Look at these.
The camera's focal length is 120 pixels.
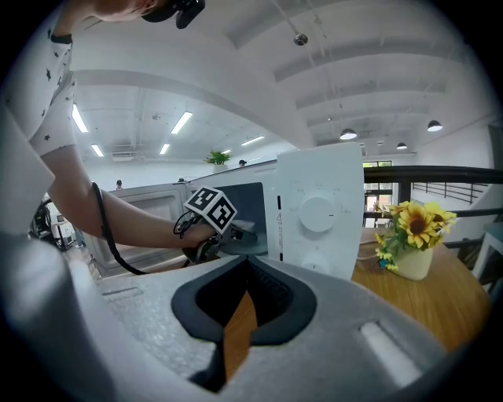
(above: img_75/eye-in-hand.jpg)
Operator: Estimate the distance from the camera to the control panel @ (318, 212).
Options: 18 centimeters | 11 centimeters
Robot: 11 centimeters
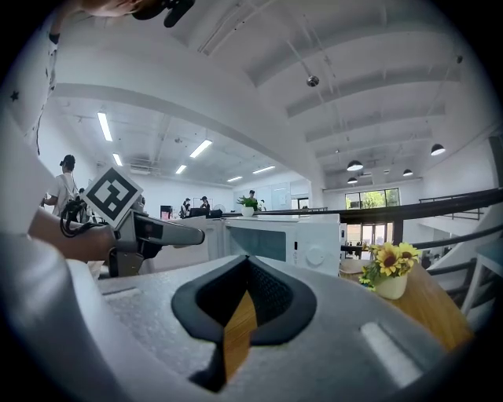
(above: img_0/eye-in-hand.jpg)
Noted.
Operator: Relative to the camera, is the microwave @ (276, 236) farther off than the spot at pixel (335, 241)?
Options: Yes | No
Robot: Yes
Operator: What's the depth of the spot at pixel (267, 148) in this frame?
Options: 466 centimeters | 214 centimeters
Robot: 214 centimeters
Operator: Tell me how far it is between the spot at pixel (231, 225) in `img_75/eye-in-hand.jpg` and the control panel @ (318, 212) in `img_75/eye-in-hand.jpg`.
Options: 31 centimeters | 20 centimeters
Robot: 20 centimeters
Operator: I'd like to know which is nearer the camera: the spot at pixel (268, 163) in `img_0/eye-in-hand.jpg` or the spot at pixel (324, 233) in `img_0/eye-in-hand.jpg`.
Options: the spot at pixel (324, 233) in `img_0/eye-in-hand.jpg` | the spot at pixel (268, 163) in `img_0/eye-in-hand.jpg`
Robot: the spot at pixel (324, 233) in `img_0/eye-in-hand.jpg`
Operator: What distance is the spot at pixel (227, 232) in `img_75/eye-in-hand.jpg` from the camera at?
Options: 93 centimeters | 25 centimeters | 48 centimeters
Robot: 25 centimeters
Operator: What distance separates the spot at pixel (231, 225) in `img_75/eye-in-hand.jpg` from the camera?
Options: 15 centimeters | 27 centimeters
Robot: 27 centimeters
